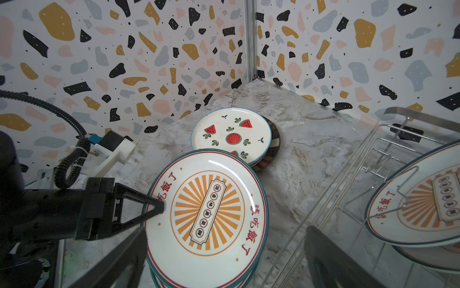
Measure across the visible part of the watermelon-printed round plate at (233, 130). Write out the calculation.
Real size ≈ 20.3 cm
Opposite edges: (197, 123), (270, 143)
Apparent size = √((270 − 197)² + (143 − 123)²) = 76 px
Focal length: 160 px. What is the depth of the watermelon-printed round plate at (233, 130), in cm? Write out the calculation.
Distance = focal length × real size / apparent size = 160 × 20.3 / 76 = 42.7 cm
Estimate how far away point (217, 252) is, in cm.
24.3
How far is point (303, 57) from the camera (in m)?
0.513
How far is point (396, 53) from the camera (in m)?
0.344
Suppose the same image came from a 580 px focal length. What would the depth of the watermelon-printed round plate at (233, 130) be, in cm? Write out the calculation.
Distance = focal length × real size / apparent size = 580 × 20.3 / 76 = 154.9 cm
